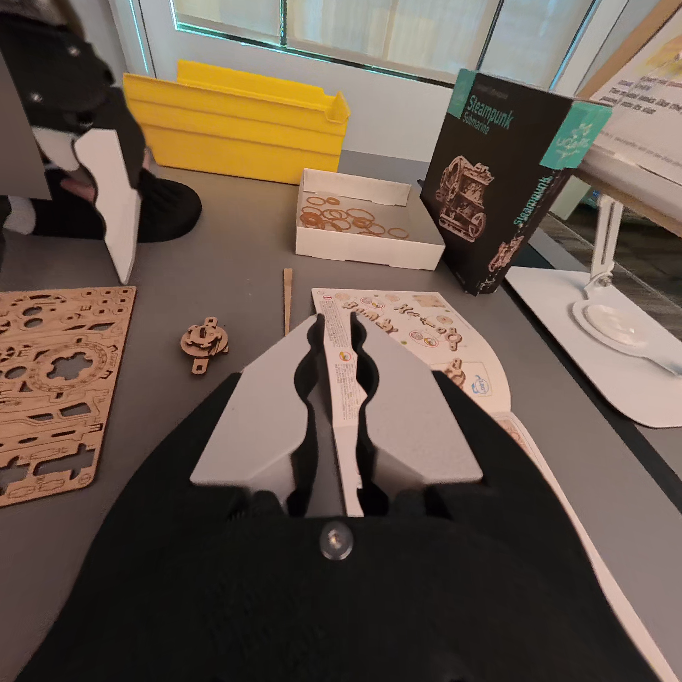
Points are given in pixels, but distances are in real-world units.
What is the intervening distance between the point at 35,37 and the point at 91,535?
0.959 ft

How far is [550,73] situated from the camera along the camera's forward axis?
2410mm

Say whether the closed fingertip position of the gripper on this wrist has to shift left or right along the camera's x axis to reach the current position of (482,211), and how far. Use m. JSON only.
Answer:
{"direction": "right", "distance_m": 0.147}

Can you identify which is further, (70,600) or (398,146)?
(398,146)

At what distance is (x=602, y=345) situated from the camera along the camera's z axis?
0.30 meters

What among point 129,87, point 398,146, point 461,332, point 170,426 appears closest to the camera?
point 170,426

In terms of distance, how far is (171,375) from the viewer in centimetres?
19.7

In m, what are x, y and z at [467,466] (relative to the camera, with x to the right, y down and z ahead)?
(0.029, 0.029, 0.066)

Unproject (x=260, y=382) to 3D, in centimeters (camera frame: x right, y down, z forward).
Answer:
(-2.6, 1.3, 9.1)

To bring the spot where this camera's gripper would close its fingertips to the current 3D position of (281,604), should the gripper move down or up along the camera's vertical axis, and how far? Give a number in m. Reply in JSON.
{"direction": "down", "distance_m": 0.053}

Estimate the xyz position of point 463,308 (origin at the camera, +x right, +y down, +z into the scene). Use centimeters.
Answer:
(13.1, -3.5, 30.5)

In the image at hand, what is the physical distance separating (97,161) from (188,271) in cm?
10.1

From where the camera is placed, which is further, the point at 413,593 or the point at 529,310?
the point at 529,310

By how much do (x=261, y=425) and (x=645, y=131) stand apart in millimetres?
360

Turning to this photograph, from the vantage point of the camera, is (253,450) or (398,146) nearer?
(253,450)

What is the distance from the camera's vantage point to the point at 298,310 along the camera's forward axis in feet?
0.86

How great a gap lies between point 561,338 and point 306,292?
26.2 cm

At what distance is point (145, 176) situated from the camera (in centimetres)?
35.5

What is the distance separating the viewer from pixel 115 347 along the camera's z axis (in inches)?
7.94

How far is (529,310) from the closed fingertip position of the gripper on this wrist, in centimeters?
27.8

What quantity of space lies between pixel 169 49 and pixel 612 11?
10.633 feet

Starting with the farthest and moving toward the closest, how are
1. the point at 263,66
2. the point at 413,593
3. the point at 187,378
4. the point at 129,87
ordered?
the point at 263,66 → the point at 129,87 → the point at 187,378 → the point at 413,593

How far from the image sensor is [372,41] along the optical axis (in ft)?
6.95

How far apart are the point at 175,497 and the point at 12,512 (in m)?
0.15

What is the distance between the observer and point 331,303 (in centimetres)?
26.9

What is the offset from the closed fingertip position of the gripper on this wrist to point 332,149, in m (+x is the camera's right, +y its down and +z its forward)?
(-0.011, -0.267, 0.265)

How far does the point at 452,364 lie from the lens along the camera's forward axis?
222mm
